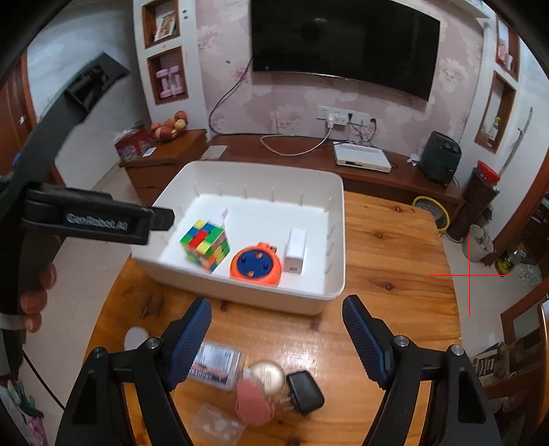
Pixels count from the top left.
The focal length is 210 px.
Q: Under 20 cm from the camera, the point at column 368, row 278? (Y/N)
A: N
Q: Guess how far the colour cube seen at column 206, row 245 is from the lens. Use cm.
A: 29.1 cm
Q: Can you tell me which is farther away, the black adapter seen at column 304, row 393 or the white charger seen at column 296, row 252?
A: the white charger
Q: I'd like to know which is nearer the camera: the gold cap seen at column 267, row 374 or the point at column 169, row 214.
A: the point at column 169, row 214
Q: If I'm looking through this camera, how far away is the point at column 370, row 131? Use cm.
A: 111.3 cm
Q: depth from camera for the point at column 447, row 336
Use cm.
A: 24.2 cm
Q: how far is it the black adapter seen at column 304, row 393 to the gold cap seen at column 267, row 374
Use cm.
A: 5.1 cm
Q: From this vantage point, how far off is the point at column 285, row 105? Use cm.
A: 108.7 cm
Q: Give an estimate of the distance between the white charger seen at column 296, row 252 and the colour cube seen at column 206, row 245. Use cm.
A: 12.8 cm
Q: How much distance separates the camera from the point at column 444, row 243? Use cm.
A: 114.8 cm
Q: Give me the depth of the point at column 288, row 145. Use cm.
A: 115.8 cm
